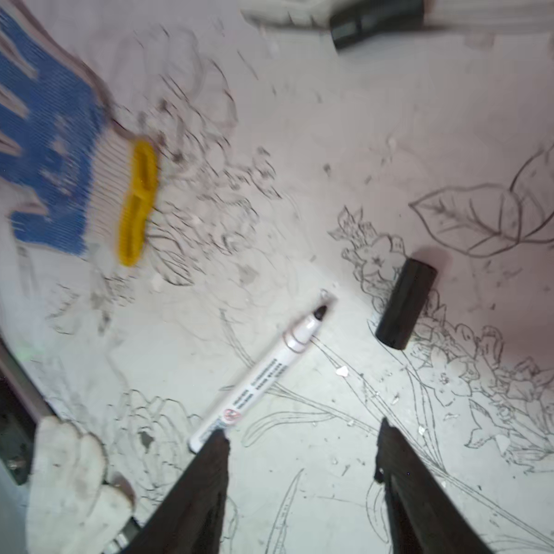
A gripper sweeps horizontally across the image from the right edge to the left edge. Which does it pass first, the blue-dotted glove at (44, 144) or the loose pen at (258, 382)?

The loose pen

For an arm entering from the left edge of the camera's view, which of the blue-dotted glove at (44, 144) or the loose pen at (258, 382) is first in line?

The blue-dotted glove

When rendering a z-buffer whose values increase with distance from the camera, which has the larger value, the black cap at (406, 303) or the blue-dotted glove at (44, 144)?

The blue-dotted glove

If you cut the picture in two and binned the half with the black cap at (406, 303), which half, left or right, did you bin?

Right

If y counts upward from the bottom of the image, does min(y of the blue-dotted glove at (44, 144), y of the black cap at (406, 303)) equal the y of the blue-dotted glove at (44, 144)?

No

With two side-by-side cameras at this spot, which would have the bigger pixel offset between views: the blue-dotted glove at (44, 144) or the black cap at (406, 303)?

The black cap

